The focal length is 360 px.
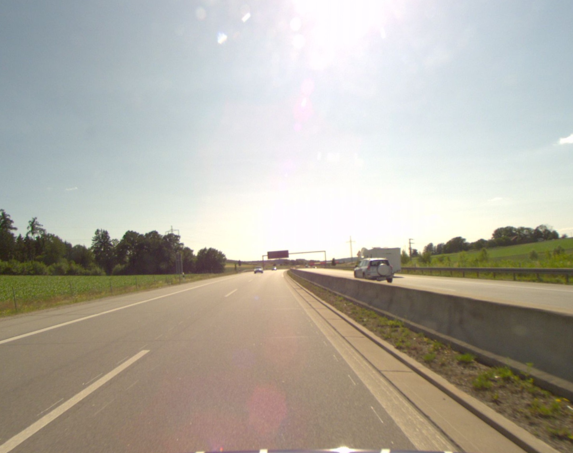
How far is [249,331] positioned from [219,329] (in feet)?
3.03

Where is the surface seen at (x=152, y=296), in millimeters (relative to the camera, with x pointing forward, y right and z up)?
(20432, -7967, -4092)

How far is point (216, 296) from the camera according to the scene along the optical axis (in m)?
18.9

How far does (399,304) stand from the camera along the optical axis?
8727 mm

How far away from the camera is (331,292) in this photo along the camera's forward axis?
17455 millimetres

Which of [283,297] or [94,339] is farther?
[283,297]

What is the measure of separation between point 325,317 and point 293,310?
1.88m

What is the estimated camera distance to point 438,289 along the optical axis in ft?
60.2

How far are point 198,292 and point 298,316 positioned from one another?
42.7 feet

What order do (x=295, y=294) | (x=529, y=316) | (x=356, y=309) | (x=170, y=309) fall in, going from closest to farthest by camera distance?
(x=529, y=316), (x=356, y=309), (x=170, y=309), (x=295, y=294)

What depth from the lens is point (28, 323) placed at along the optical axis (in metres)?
10.9

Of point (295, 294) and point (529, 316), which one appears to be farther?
point (295, 294)

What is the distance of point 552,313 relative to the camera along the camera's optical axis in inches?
384

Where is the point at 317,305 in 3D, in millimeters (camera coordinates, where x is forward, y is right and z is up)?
(14263, 1157, -3178)

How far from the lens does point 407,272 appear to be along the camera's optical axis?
747 inches

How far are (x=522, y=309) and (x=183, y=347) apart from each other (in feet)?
31.5

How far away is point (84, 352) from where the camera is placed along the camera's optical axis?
681 cm

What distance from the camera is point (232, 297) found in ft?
59.9

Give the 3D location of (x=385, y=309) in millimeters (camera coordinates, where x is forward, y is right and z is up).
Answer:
(9609, 2580, -2213)

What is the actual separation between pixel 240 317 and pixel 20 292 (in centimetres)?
4355

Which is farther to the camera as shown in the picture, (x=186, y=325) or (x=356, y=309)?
(x=356, y=309)

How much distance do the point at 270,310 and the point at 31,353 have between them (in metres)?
7.55

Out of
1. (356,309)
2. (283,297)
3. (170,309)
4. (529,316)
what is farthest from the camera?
(283,297)
